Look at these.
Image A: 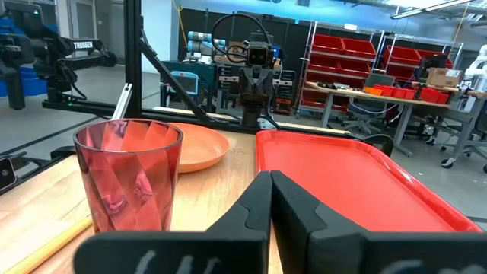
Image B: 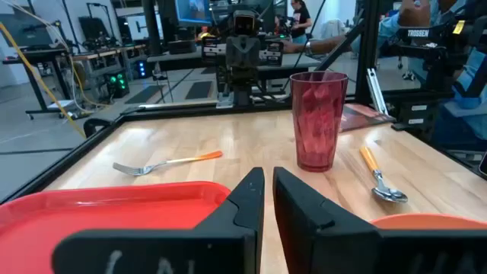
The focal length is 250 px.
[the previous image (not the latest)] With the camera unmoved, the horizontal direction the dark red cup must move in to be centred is right.
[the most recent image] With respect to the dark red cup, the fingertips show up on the left side of the frame.
